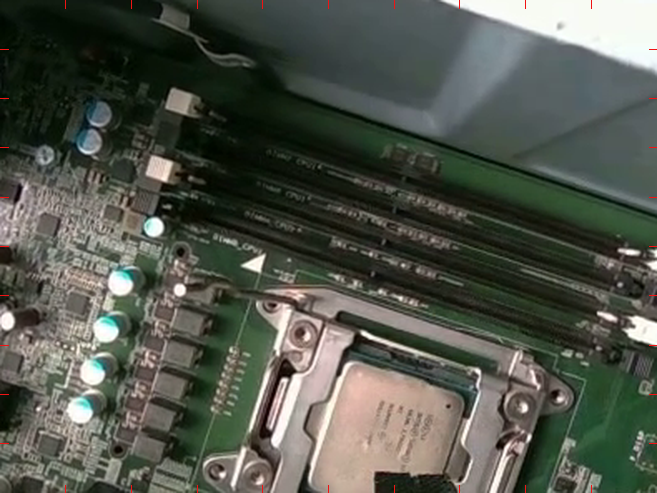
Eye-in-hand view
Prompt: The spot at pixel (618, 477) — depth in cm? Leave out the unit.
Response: 20.3

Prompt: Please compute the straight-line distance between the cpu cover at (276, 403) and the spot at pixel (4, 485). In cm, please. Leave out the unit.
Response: 9.1

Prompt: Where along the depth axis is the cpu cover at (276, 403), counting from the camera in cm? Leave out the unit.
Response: 20.5

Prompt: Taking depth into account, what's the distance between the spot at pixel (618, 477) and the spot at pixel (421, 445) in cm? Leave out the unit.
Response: 6.4

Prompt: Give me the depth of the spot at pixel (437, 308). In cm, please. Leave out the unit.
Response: 20.3

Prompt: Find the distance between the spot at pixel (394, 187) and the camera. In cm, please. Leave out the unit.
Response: 20.2

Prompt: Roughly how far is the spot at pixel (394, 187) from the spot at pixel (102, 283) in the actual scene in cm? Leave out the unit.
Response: 9.7

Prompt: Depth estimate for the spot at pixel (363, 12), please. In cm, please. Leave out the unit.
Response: 11.8

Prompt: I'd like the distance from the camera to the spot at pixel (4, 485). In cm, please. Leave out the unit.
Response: 21.4

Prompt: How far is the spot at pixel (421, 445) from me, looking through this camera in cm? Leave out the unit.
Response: 19.9

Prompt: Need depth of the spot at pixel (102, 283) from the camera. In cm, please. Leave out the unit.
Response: 21.2

